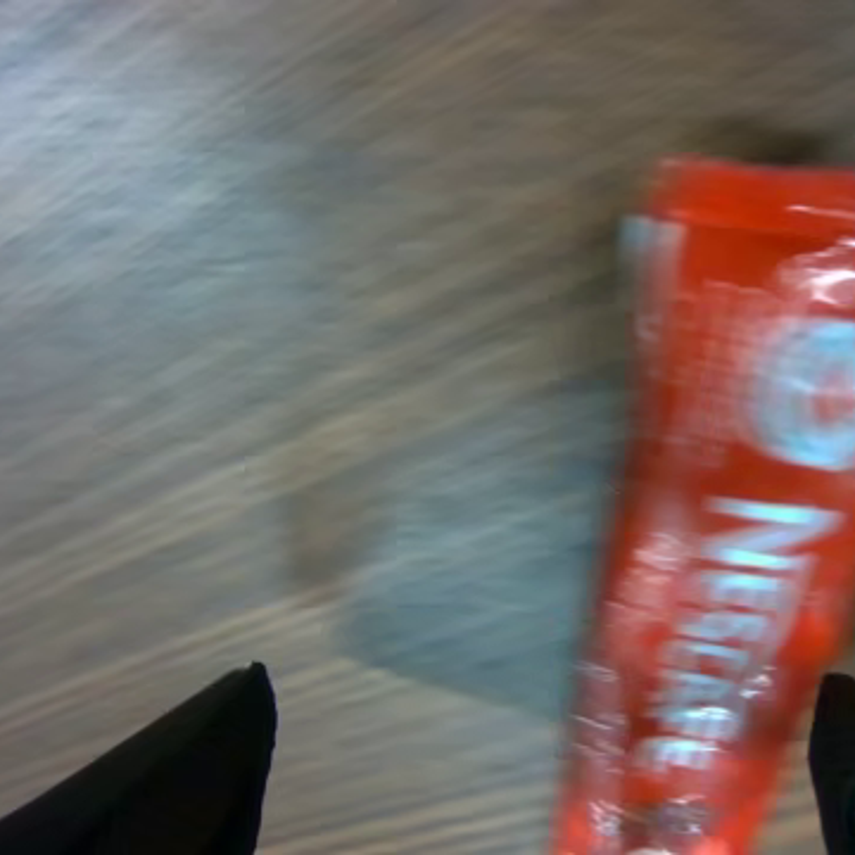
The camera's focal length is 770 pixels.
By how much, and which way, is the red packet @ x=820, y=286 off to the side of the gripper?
right 2.4 cm
